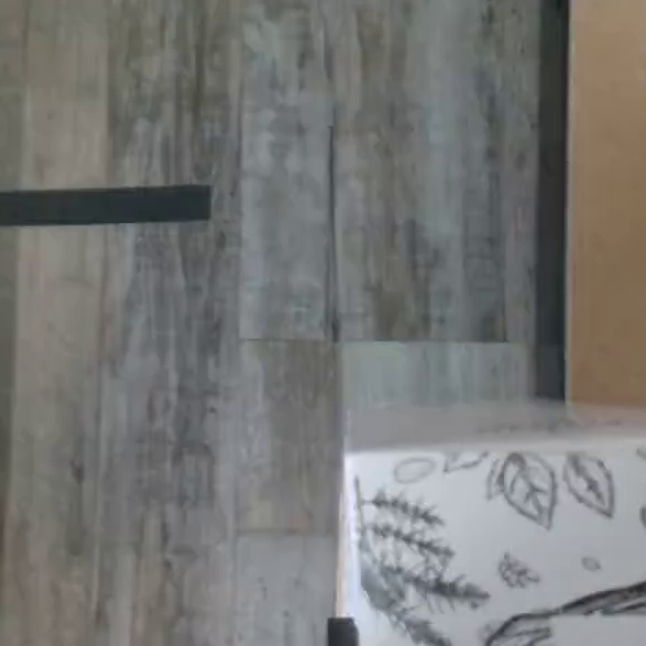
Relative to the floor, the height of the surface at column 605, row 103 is 74 mm.
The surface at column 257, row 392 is 0 mm above the floor.
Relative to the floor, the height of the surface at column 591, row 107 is 73 mm.
